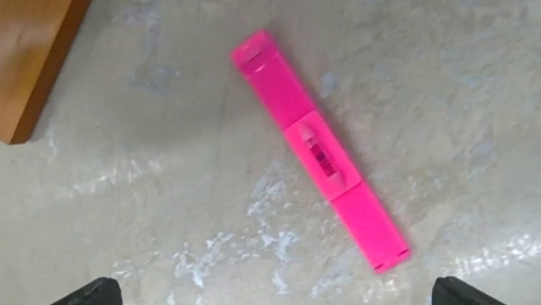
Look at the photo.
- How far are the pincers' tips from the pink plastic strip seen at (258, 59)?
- I'd put it at 0.196 m.
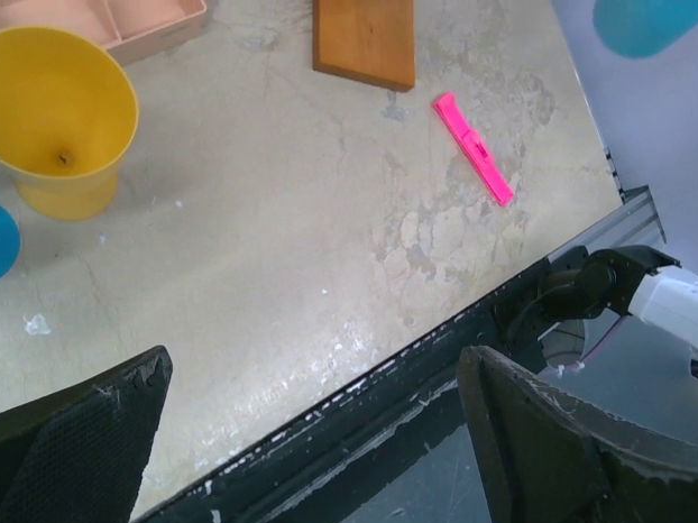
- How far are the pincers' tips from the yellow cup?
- I'd put it at 0.279 m.
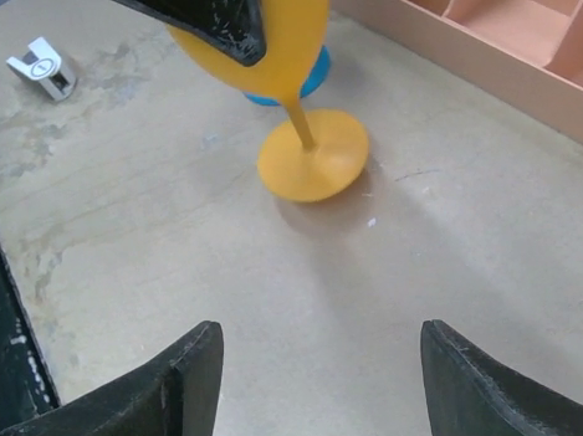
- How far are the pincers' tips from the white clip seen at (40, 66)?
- I'd put it at 0.442 m.
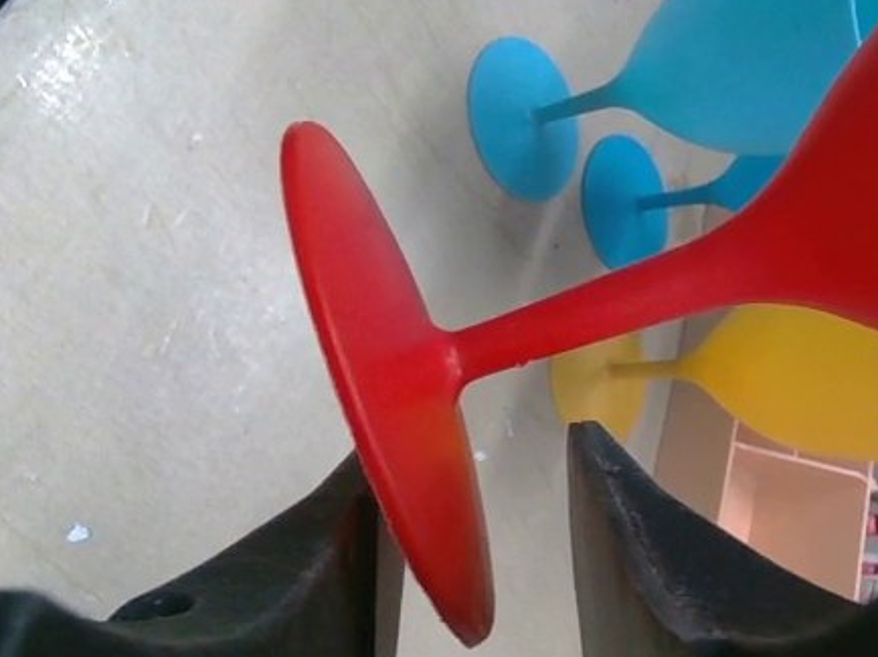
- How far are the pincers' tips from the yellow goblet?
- I'd put it at 0.202 m.
